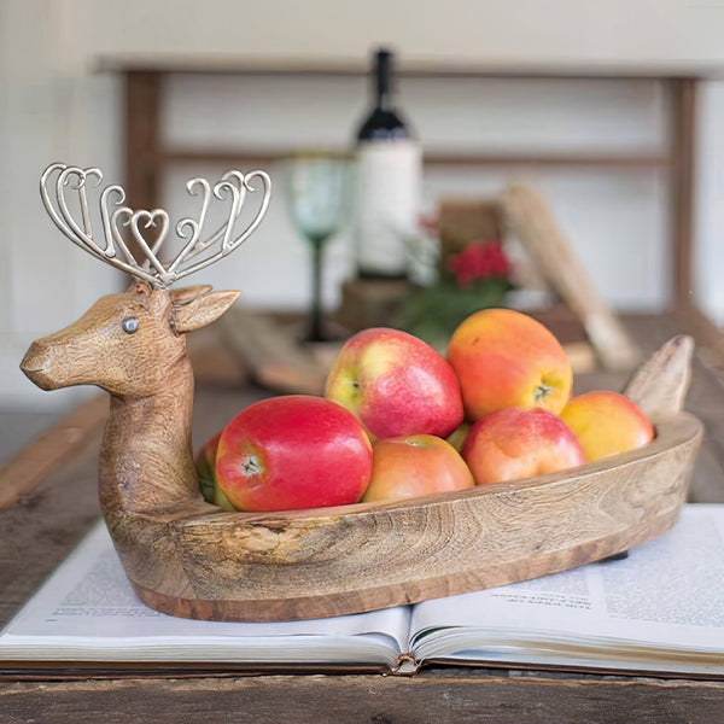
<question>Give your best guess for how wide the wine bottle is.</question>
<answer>about 2.8 inches</answer>
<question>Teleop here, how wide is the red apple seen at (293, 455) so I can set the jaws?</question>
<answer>about 2.8 inches</answer>
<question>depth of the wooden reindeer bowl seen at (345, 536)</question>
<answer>about 36.0 inches</answer>
